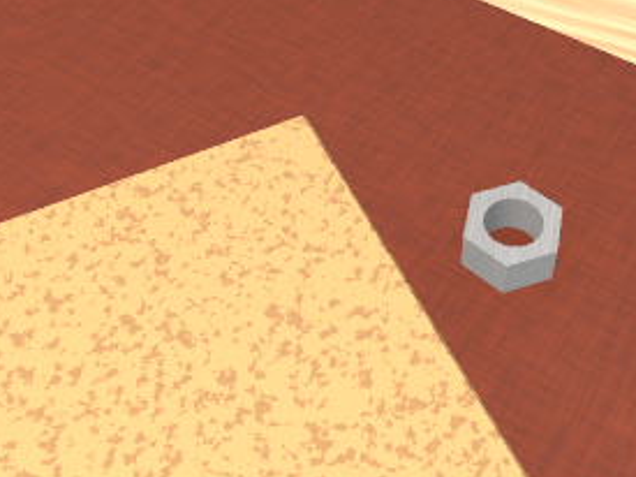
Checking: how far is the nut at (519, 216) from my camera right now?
About 23.1 centimeters.
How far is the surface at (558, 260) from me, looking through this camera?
About 22.8 centimeters.
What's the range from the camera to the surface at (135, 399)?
About 16.3 centimeters.
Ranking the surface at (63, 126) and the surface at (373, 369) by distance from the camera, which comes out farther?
The surface at (63, 126).
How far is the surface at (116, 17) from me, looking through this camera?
About 30.6 centimeters.
